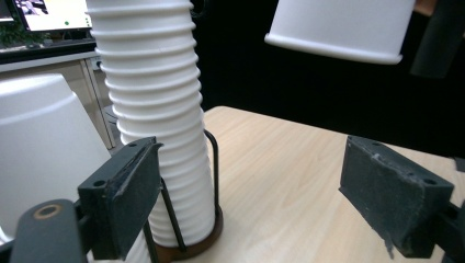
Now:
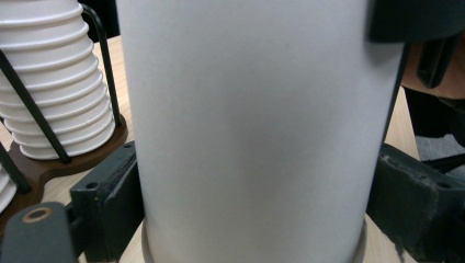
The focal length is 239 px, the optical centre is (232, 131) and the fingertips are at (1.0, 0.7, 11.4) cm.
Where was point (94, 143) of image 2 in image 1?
[203, 234]
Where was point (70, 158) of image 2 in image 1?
[186, 247]
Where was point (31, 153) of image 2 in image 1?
[160, 241]
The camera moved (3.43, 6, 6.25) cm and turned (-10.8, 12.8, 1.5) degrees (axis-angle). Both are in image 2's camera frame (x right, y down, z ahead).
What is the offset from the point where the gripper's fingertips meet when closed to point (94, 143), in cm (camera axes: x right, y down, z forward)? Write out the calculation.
Same point in image 1: (203, 234)
Lens distortion: small
With the camera's turn undone = (203, 234) rotated by (10.8, -12.8, -1.5) degrees = (152, 189)
Shift in x = 152 − 94 = 58 px
Pixels from centre = 152 − 232 = -80 px
Depth = (focal length × move right − pixels from centre × move ahead) / shift = (239 × 3.43 − (-80) × 6.25) / 58 = (819.77 − (-500)) / 58 = 1319.77 / 58 = 22.8 cm
Right of the camera = (x − centre x) × depth / focal length = (94 − 232) × 22.8 / 239 = -13.2 cm
Down from the camera = (y − centre y) × depth / focal length = (143 − 131) × 22.8 / 239 = 1.1 cm
Offset = (right, down, depth) − fingertips = (-13.2, 1.1, 22.8) − (1.0, 0.7, 11.4) = (-14.2, 0.4, 11.4) cm
Between the fingers? no
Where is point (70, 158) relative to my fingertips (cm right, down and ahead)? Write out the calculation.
Same point in image 1: (186, 247)
Lens distortion: small
With the camera's turn undone = (186, 247) rotated by (10.8, -12.8, -1.5) degrees = (135, 203)
Shift in x = 135 − 70 = 65 px
Pixels from centre = 135 − 232 = -97 px
Depth = (focal length × move right − pixels from centre × move ahead) / shift = (239 × 3.43 − (-97) × 6.25) / 65 = (819.77 − (-606.25)) / 65 = 1426.02 / 65 = 21.9 cm
Right of the camera ≈ -15.0 cm
Down from the camera ≈ 2.5 cm
Offset = (right, down, depth) − fingertips = (-15.0, 2.5, 21.9) − (1.0, 0.7, 11.4) = (-16.0, 1.8, 10.5) cm
Between the fingers? no
